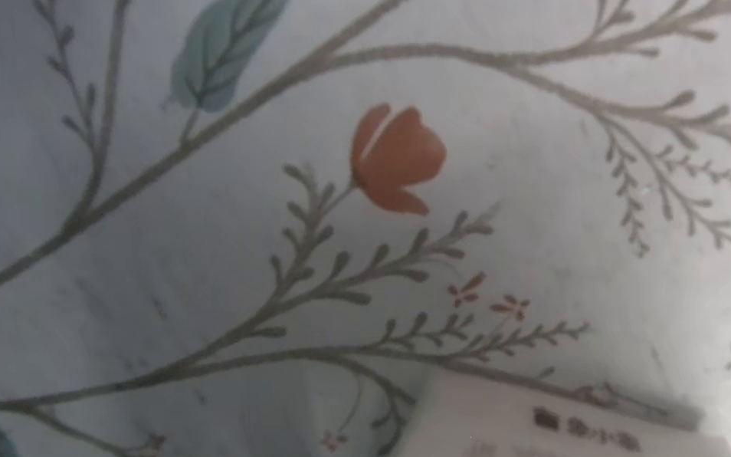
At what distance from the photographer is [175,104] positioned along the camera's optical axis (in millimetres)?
92

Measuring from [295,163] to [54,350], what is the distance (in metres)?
0.06

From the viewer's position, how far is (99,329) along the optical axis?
10.5 centimetres

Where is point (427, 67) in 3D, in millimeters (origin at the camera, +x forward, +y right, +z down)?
(78, 10, -23)

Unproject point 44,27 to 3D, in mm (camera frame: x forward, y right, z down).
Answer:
(95, -46, -28)

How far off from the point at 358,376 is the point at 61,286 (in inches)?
2.07

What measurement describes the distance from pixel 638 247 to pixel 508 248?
0.069 ft

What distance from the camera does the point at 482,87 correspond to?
0.08 metres

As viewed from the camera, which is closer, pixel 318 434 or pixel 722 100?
pixel 722 100

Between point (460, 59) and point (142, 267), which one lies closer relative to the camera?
point (460, 59)

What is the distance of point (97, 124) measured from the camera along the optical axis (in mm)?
96

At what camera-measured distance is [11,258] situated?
107 millimetres

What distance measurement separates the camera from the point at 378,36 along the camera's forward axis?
3.14 inches

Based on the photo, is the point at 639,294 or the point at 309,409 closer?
the point at 639,294

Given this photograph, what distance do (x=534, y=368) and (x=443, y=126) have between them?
0.04 metres

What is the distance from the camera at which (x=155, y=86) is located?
9.2 centimetres

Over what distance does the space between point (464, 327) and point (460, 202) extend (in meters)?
0.02

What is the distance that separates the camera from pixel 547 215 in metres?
0.08

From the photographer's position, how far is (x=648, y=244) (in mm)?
73

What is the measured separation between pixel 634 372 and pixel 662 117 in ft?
0.13

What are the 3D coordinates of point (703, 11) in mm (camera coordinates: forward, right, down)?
(65, 48, -29)
